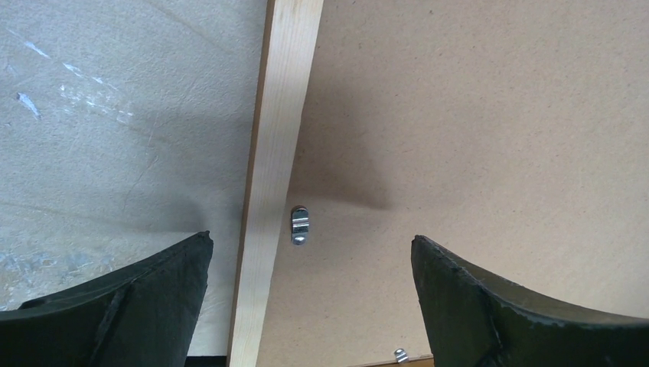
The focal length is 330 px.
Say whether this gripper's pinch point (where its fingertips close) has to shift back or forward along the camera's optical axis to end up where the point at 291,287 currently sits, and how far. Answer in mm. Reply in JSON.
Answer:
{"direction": "forward", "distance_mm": 38}

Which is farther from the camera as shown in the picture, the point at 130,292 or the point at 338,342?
the point at 338,342

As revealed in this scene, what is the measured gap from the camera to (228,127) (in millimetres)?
132

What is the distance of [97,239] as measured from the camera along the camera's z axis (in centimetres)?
14.3

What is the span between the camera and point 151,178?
0.444 ft

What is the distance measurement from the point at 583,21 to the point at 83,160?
0.220 meters

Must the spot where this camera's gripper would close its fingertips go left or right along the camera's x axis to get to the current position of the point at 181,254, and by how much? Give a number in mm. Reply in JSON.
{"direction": "left", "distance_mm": 44}

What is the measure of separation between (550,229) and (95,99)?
26.2 centimetres

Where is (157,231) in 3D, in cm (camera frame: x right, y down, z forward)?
(-7.8, 2.0, 14.8)

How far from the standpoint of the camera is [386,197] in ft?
0.564

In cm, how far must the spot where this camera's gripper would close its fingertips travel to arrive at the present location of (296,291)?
5.6

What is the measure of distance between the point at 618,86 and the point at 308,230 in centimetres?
18.0

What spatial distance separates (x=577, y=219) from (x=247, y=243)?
0.219 m

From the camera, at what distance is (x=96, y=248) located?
0.478 ft

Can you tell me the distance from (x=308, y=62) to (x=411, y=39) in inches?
1.79

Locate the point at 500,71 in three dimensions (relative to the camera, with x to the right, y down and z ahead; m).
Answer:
(0.078, -0.053, 0.149)

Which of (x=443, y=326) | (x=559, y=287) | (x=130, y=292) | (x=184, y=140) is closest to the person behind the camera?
(x=130, y=292)

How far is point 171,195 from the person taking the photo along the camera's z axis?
0.141m

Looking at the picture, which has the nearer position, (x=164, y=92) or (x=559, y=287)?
(x=164, y=92)

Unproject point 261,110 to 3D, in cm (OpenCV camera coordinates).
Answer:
(-2.5, -2.8, 12.2)

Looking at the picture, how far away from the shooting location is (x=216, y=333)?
0.638ft

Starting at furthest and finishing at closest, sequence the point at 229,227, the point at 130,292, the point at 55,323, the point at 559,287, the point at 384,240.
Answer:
1. the point at 559,287
2. the point at 384,240
3. the point at 229,227
4. the point at 130,292
5. the point at 55,323

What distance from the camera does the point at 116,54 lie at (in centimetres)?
11.0

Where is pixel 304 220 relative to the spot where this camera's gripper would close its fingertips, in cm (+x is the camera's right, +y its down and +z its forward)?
(-0.4, -0.8, 1.3)

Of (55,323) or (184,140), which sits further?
(184,140)

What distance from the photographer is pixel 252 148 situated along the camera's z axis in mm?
134

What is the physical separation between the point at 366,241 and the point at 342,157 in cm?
5.7
